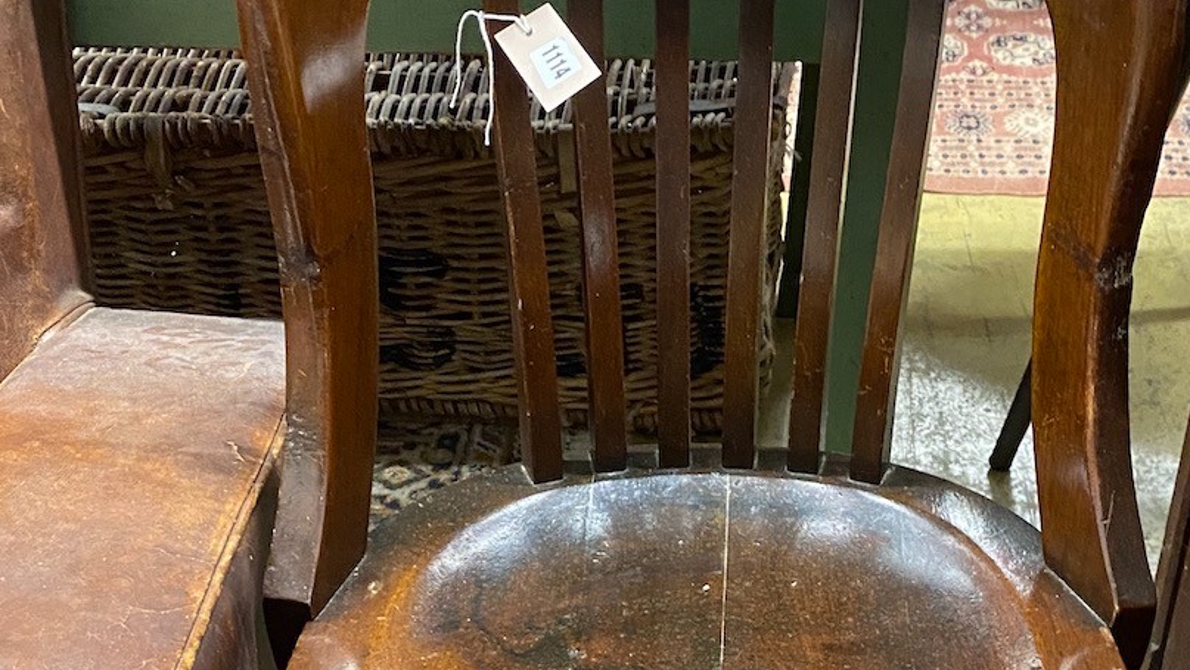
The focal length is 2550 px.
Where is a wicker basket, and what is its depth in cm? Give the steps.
Position in the image: (426, 222)
Endpoints: (84, 168), (774, 281)
Size in pixels = sqrt((774 - 84)^2 + (281 - 168)^2) = 699 px
True size: about 52.4 cm
Depth = focal length * true size / size in pixels = 2550 * 52.4 / 699 = 191.2 cm
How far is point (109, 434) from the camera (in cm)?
125.8
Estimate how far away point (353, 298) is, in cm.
123.7
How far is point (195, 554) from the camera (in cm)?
119.4
